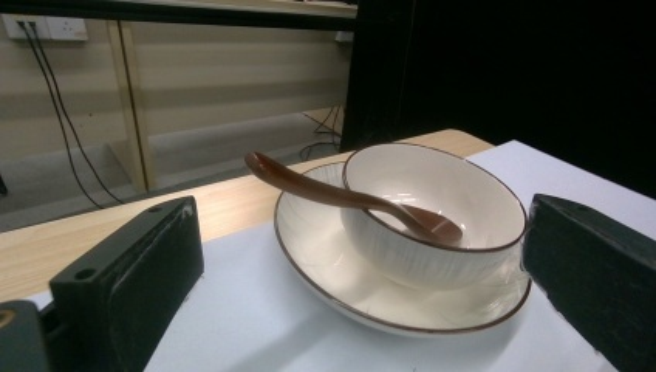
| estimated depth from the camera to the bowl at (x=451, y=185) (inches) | 9.8 |
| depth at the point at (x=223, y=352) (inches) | 6.8 |
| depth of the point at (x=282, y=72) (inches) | 61.8 |
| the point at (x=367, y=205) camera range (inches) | 6.9 |
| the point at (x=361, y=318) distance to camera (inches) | 6.7 |
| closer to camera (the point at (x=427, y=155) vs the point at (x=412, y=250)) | point at (x=412, y=250) |
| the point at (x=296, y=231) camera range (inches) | 9.4 |
